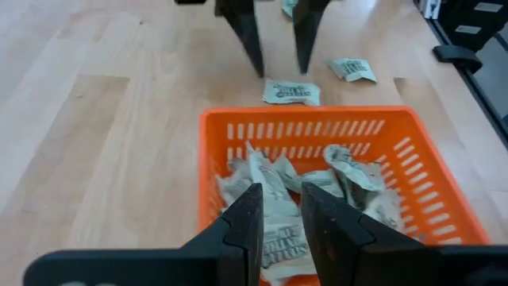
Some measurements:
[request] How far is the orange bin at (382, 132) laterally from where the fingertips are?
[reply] 8.6 centimetres to the right
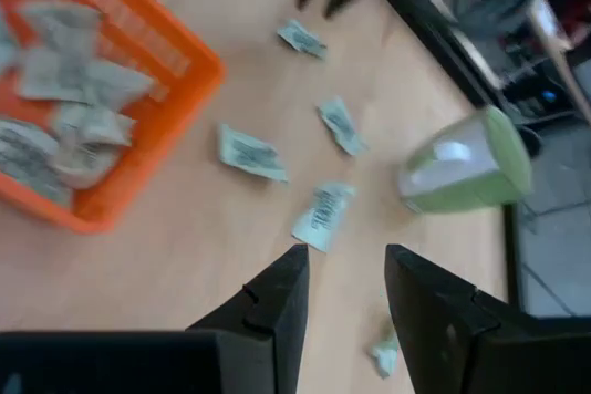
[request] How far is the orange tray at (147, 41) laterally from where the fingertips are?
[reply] 9.4 centimetres to the left
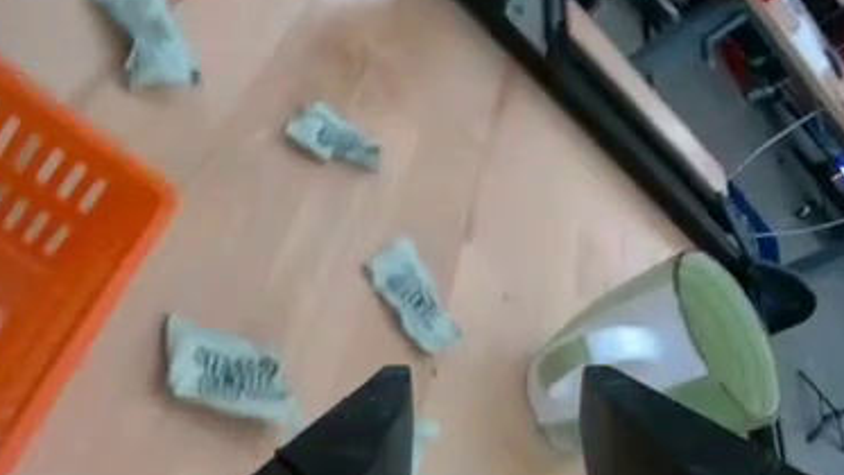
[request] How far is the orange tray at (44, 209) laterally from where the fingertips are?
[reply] 12.7 centimetres to the left
